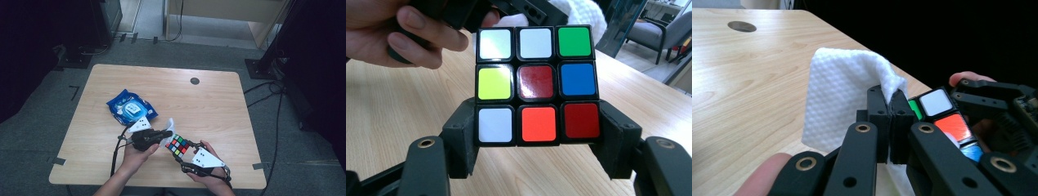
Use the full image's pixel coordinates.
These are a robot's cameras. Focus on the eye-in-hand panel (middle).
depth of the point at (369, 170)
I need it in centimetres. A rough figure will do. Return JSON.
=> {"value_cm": 15}
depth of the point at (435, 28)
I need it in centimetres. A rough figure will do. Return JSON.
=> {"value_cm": 14}
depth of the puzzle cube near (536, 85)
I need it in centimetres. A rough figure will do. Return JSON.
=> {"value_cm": 8}
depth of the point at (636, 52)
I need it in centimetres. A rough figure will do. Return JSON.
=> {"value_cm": 303}
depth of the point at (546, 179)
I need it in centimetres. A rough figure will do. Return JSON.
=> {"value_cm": 18}
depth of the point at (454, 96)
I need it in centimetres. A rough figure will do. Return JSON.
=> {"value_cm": 25}
